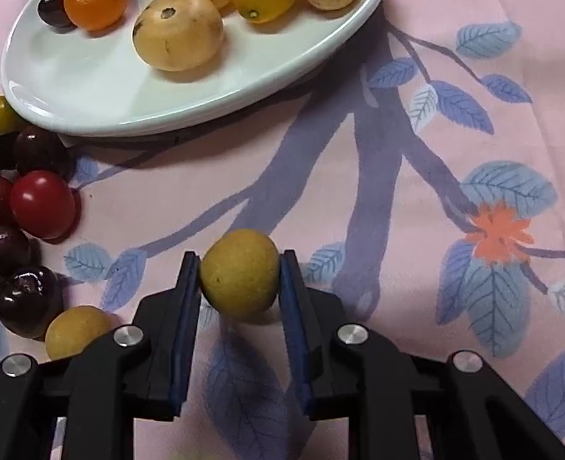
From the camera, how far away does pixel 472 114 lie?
0.15 m

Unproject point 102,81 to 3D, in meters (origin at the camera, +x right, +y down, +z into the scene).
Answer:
(-0.101, -0.082, 0.187)

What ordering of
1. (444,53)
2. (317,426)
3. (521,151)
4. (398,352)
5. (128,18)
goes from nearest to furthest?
(398,352) < (317,426) < (521,151) < (444,53) < (128,18)

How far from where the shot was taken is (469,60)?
16.1cm

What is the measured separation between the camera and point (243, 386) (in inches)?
4.97

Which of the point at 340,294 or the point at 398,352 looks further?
the point at 340,294

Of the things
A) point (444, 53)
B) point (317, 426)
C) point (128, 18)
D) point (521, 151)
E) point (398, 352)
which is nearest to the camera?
point (398, 352)

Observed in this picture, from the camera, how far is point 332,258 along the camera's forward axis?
13.8cm

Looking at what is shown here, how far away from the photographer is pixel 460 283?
0.12 meters

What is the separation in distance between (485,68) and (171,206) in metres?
0.16

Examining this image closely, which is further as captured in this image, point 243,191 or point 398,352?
point 243,191

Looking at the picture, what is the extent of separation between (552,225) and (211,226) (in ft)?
0.45

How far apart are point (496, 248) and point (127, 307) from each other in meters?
0.14

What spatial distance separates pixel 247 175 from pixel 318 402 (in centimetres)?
10.6

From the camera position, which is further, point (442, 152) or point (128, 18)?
point (128, 18)

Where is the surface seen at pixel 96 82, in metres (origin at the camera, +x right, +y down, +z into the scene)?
(-0.106, -0.082, 0.188)

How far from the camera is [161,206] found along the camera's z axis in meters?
0.16

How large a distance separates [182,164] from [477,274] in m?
0.13

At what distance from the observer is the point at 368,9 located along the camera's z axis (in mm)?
142

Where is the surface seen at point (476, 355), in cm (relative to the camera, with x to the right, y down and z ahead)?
(4.2, 2.8, 7.2)

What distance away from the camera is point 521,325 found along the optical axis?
4.46 inches

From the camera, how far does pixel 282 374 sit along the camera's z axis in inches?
4.98
